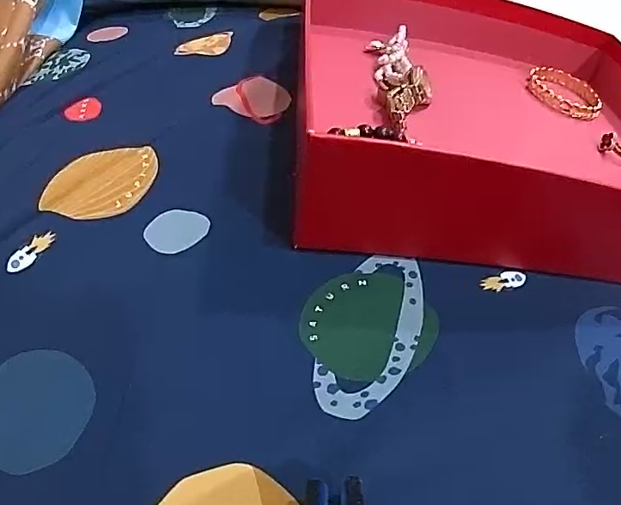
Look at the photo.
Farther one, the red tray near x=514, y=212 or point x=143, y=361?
Looks like the red tray near x=514, y=212.
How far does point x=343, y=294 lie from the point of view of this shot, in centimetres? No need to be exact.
It's about 18 cm away.
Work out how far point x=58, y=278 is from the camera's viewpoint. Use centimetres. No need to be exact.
It's roughly 17 cm from the lens.
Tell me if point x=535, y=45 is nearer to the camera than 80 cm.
Yes
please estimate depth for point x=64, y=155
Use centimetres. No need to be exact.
It's roughly 23 cm from the lens.
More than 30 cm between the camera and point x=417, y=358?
No
